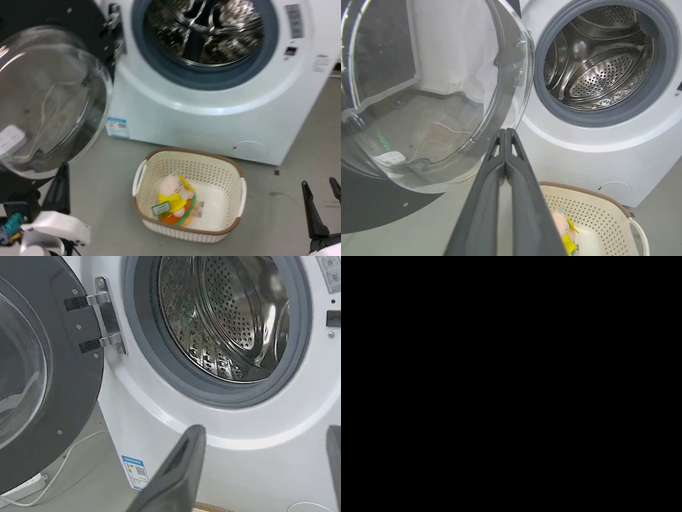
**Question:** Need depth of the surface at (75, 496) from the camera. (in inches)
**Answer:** 36.7

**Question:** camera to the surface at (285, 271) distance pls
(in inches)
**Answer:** 15.3

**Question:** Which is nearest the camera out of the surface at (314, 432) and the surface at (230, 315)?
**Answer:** surface at (314, 432)

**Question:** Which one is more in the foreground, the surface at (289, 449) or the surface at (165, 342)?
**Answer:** surface at (289, 449)

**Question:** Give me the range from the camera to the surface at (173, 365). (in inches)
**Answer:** 24.7

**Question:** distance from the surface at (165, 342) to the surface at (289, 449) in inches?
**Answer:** 12.9

